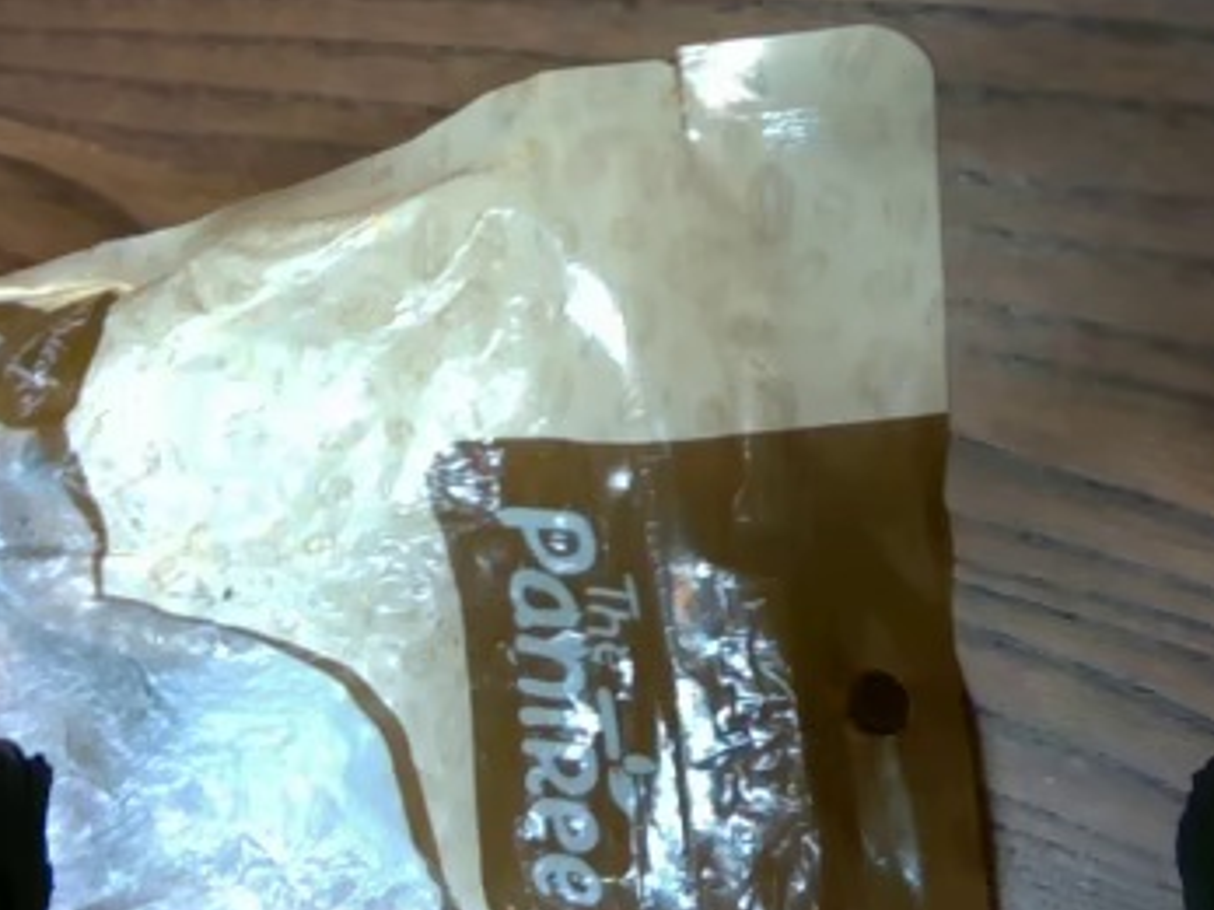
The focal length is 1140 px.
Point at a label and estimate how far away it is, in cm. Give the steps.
Pixel: (732, 820)
Edge pixels: (478, 730), (959, 685)
Size in pixels = √((959 − 478)² + (730 − 685)²) = 483 px
Physical size ≈ 6.1 cm
Distance from the camera = focal length × physical size ÷ size in pixels = 1140 × 6.1 ÷ 483 = 14.4 cm
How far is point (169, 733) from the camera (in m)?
0.160
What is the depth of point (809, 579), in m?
0.135
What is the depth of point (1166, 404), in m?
0.122
